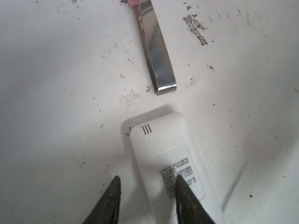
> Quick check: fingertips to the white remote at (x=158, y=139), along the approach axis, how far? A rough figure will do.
Approximately 1 in.
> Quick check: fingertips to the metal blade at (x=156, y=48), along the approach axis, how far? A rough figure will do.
Approximately 3 in.
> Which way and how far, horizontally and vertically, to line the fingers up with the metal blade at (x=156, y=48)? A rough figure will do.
0 in to the right and 3 in up should do it.
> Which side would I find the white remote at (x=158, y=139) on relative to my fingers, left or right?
Right, that's it.
